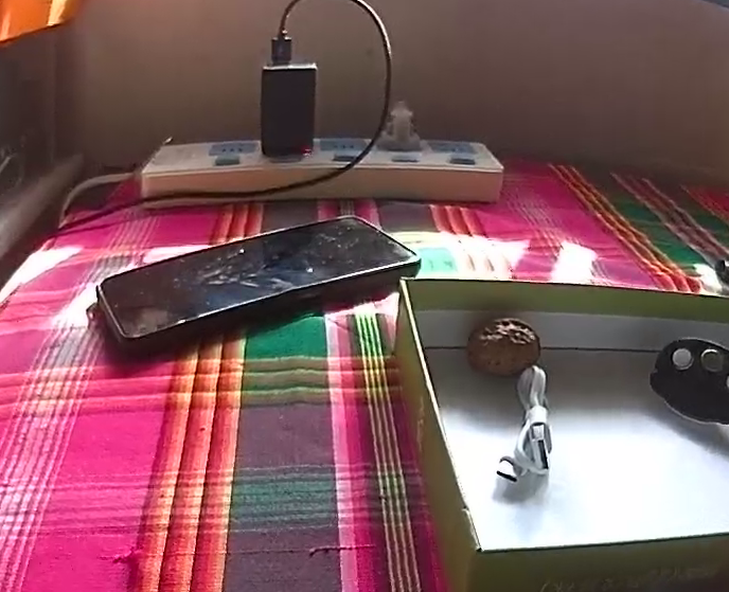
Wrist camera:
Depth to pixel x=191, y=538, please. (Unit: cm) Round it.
20cm
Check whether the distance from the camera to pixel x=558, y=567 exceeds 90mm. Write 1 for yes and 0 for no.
1
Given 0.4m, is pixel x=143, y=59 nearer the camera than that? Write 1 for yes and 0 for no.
0
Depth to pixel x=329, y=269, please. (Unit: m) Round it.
0.34m
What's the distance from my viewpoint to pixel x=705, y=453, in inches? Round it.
9in
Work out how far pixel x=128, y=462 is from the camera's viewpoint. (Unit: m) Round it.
0.23m
